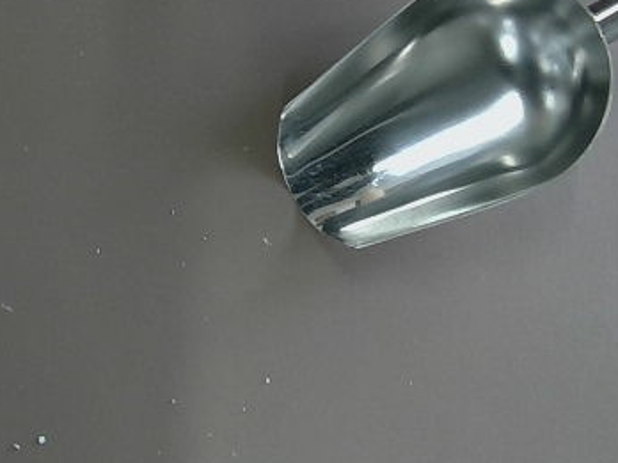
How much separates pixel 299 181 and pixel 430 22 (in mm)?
91

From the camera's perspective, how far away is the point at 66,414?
14.69 inches

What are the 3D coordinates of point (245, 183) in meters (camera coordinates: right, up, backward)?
(-0.029, 0.022, -0.377)

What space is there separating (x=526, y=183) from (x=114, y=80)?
0.191 meters

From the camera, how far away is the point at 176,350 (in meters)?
0.375

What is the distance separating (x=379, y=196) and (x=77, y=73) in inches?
5.84

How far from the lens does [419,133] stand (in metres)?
0.357

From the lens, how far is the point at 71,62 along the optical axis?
37.6cm

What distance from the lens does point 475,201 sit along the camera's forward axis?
357mm

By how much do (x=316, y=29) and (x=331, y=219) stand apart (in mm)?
90

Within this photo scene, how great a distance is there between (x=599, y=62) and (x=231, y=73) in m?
0.162

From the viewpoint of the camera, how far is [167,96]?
1.236 feet

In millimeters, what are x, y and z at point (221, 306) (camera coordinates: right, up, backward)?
(-40, -34, -375)

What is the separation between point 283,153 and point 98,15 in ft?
0.350

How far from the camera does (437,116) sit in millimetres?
356

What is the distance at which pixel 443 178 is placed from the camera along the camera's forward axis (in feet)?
1.176

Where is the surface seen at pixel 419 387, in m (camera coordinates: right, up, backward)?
(0.051, -0.071, -0.376)

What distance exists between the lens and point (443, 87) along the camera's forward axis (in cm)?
35.4
